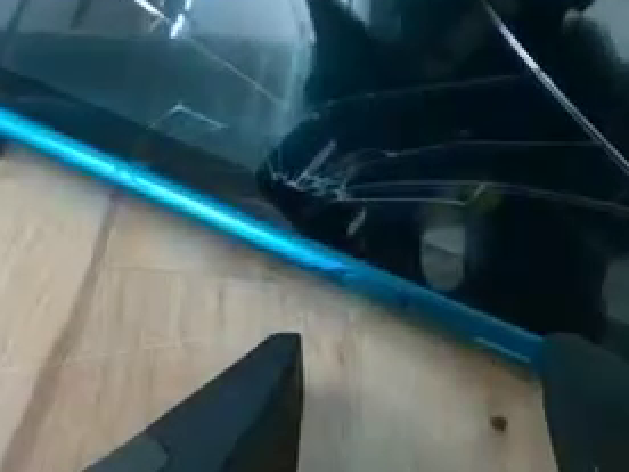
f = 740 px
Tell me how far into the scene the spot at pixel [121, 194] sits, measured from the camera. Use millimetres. 136
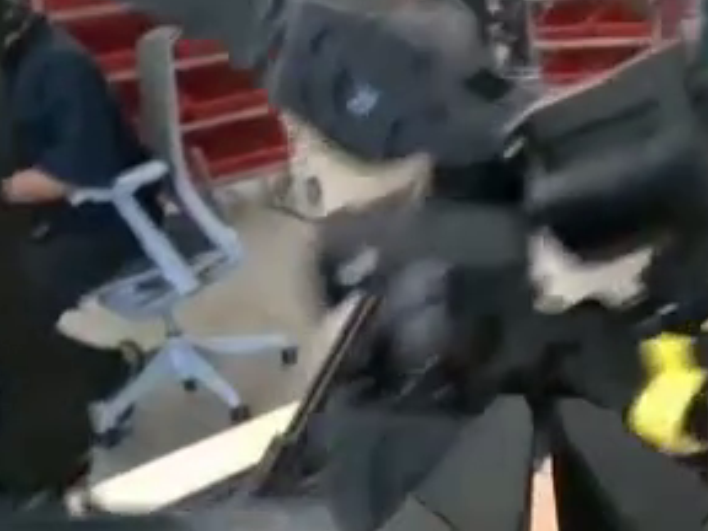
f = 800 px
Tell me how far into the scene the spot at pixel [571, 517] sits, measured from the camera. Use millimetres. 87
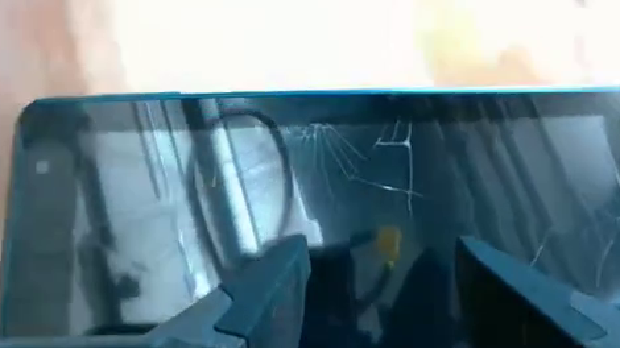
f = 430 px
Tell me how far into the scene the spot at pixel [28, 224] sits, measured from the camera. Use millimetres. 119
